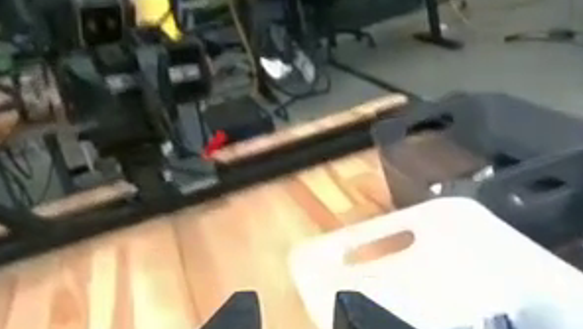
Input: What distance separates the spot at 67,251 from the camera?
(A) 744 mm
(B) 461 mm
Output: (A) 744 mm
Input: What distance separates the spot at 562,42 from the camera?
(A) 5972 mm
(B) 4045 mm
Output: (B) 4045 mm
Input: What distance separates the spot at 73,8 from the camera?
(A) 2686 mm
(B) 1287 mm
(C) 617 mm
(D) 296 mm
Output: (C) 617 mm
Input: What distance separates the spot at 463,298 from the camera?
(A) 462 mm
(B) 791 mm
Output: (A) 462 mm
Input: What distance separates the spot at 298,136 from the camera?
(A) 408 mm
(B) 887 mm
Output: (B) 887 mm
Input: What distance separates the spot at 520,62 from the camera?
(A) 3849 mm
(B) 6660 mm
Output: (A) 3849 mm
